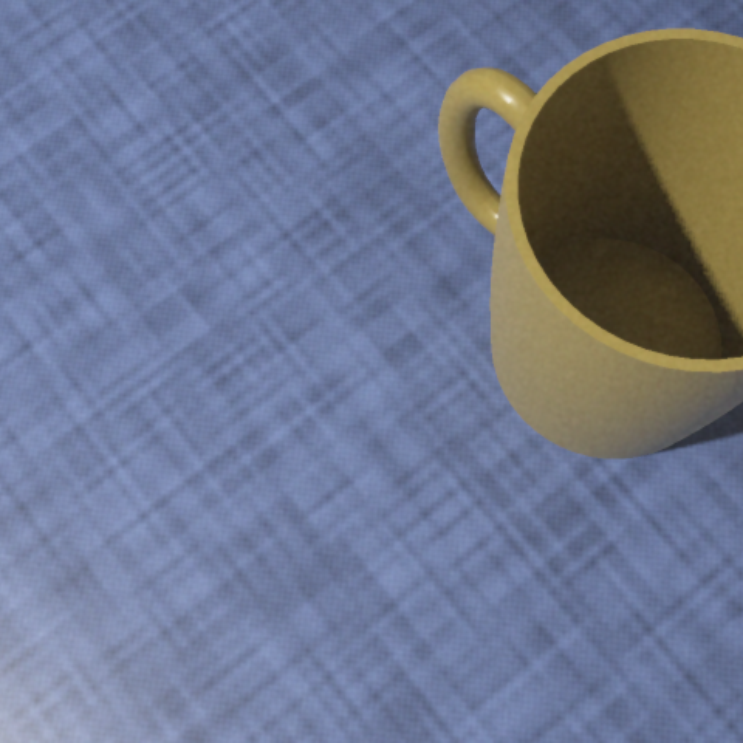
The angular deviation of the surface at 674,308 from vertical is 90 degrees.
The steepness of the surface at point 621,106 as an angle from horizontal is 88 degrees.
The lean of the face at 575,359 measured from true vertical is 2 degrees.
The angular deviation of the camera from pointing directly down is 18 degrees.
